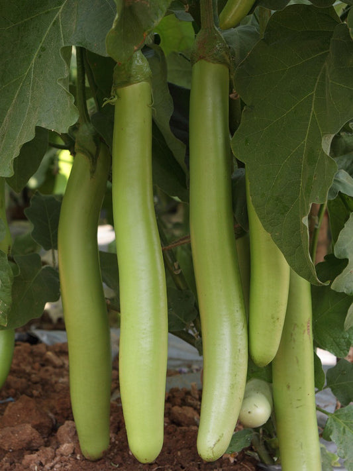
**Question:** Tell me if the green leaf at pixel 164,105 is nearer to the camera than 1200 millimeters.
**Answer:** Yes.

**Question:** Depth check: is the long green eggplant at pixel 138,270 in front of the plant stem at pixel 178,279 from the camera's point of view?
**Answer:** Yes.

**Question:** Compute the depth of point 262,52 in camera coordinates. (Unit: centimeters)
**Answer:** That's 80.9 centimeters.

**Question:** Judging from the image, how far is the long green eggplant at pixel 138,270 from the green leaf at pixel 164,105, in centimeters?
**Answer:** Around 18.1 centimeters.

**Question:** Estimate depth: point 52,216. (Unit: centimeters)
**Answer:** About 107.2 centimeters from the camera.

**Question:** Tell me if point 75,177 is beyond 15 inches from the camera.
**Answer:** Yes.

